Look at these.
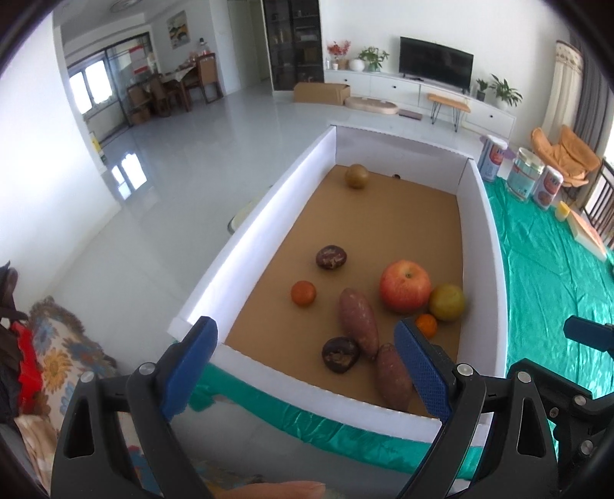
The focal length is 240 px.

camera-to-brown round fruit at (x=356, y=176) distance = 42 cm
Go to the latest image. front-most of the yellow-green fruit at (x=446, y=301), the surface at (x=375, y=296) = the yellow-green fruit at (x=446, y=301)
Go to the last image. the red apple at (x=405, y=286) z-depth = 26 cm
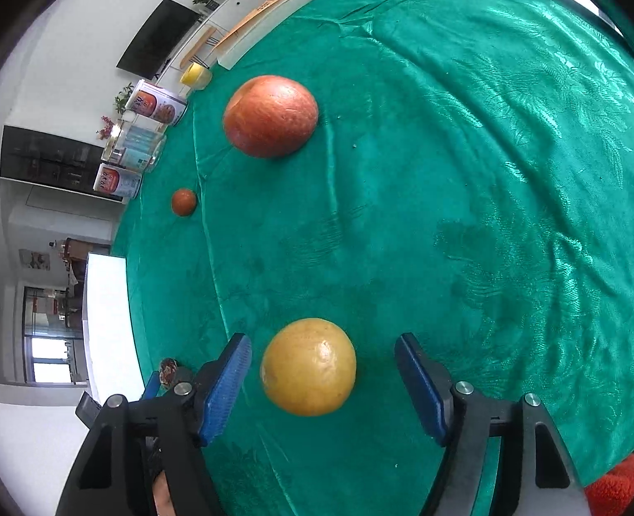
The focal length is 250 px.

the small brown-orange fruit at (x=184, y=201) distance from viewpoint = 25 cm
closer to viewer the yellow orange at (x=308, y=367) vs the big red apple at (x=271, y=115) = the yellow orange
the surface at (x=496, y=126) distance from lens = 10 cm
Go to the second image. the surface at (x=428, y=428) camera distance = 6 cm
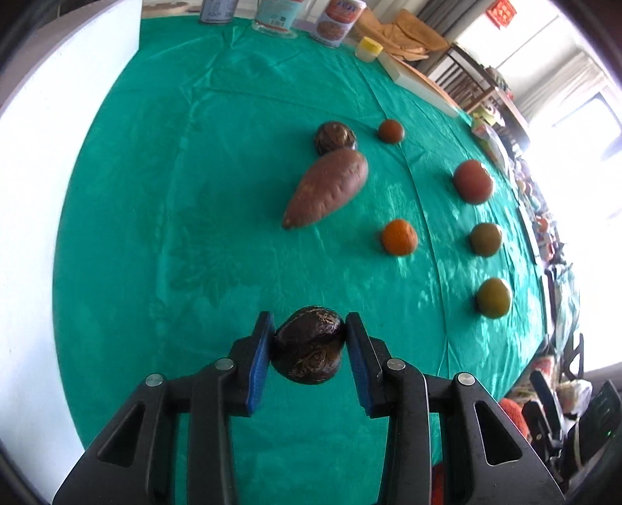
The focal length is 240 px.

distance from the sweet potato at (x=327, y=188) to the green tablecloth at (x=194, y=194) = 9 cm
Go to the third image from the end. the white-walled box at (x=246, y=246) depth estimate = 28 cm
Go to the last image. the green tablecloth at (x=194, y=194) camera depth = 14 cm
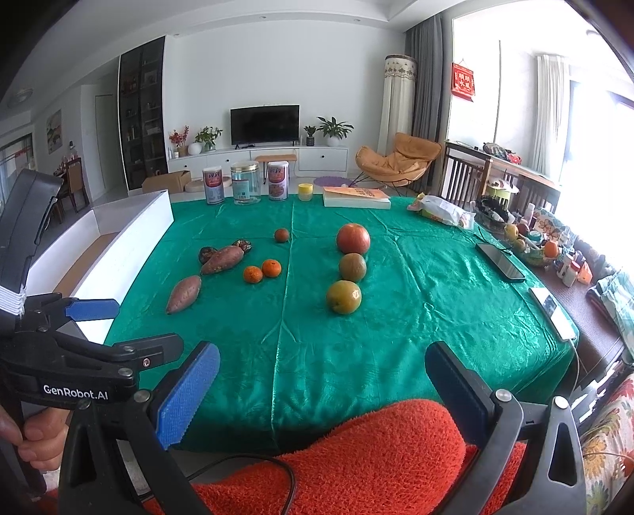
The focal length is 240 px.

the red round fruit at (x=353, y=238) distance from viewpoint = 45 cm
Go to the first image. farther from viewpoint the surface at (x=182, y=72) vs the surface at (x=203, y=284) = the surface at (x=182, y=72)
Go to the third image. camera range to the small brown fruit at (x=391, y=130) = 23 cm
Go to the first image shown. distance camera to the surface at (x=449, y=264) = 32 cm
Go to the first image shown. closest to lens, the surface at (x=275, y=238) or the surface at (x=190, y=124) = the surface at (x=275, y=238)
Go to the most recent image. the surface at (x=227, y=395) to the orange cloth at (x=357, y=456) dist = 16 cm
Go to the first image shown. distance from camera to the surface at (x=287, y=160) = 160 cm
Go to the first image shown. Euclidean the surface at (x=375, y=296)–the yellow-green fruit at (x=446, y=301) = 10 cm
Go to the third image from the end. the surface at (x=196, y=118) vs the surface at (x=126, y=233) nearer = the surface at (x=196, y=118)
